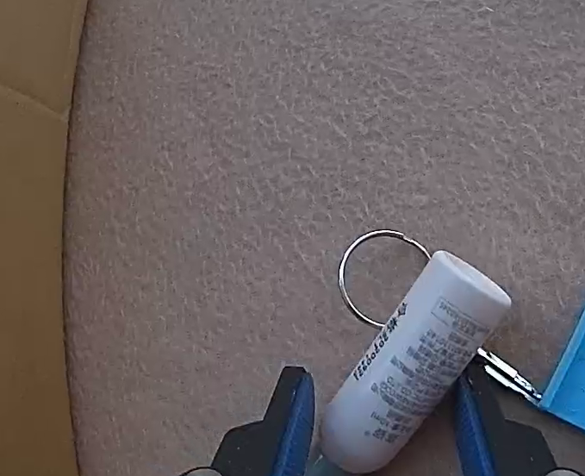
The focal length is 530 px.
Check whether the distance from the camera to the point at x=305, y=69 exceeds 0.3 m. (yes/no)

No

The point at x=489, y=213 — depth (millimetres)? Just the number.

127

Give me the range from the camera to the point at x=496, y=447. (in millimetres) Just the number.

84

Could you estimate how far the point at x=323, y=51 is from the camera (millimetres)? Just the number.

160

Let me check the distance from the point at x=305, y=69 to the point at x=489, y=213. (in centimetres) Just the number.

7.4

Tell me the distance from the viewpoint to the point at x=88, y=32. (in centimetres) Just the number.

22.4

